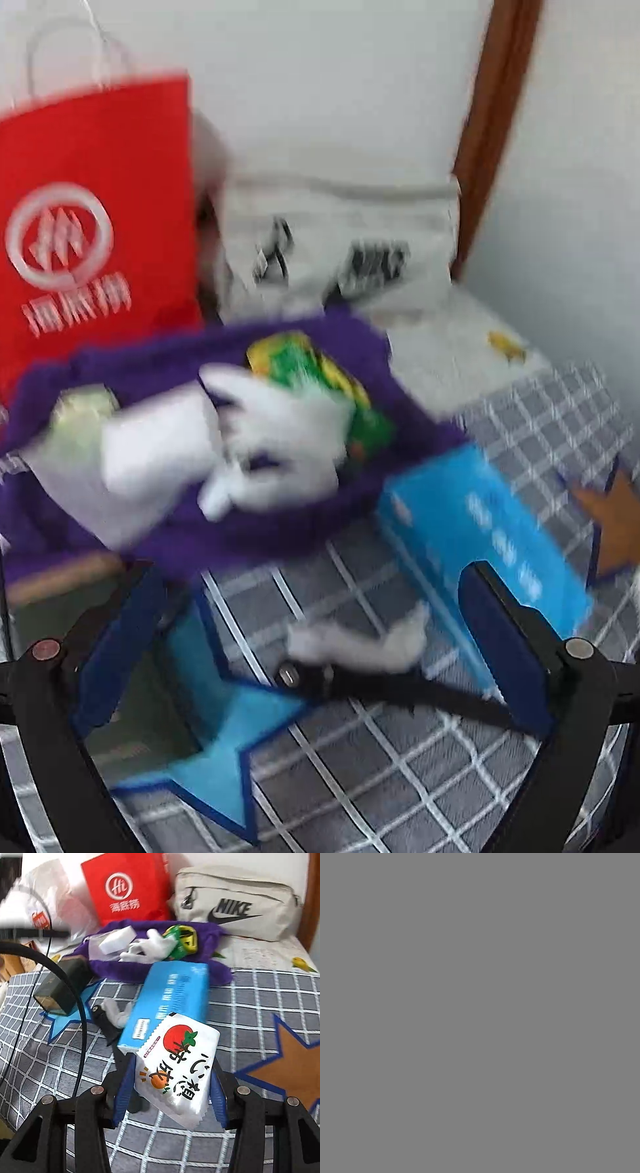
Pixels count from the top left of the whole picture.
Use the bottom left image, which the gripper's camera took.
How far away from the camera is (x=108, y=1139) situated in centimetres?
17.0

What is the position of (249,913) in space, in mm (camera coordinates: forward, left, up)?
(337, -218, 250)

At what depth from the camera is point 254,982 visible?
0.895ft

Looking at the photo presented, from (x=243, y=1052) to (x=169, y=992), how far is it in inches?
5.04

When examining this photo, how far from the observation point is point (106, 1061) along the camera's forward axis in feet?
0.781

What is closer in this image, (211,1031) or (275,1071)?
(211,1031)

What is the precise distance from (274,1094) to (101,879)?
613mm

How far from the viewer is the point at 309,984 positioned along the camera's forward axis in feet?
0.766

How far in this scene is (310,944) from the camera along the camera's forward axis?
426 mm

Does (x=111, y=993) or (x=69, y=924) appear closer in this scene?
(x=111, y=993)

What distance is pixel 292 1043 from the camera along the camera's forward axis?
19.8 centimetres

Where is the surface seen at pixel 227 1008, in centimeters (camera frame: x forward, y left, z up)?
(25.7, -10.6, 0.7)

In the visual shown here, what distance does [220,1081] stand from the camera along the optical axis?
85 millimetres

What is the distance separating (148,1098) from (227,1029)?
0.172 m

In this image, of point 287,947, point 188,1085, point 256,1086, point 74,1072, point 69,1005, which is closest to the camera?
point 188,1085

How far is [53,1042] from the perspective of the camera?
27.7cm

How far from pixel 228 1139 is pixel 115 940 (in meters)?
0.404

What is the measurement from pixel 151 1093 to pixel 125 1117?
0.405 ft

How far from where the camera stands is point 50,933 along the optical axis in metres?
0.146

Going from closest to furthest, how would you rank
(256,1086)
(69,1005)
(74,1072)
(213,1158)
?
(213,1158) → (256,1086) → (74,1072) → (69,1005)

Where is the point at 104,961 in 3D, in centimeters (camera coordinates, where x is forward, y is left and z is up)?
(33.7, 11.6, 10.7)

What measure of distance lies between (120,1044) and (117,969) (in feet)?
0.613

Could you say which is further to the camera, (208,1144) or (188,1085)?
(208,1144)
